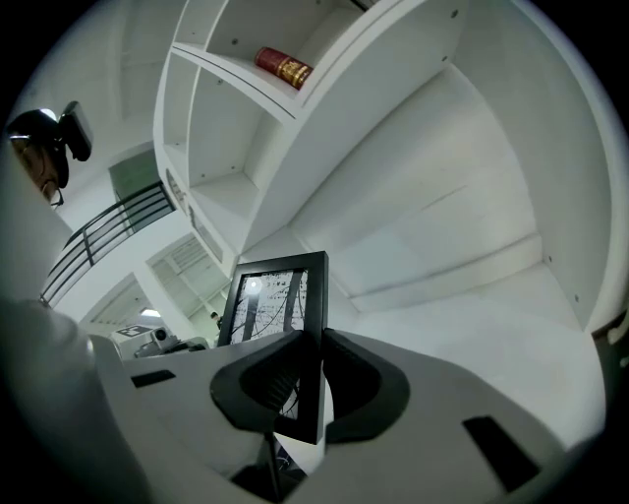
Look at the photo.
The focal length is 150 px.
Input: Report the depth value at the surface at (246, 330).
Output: 12.4 centimetres
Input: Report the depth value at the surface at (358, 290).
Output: 59.5 centimetres
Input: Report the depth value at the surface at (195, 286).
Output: 299.1 centimetres
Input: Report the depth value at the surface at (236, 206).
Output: 50.2 centimetres
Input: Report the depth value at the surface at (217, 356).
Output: 5.9 centimetres
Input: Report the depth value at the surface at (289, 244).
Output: 57.3 centimetres
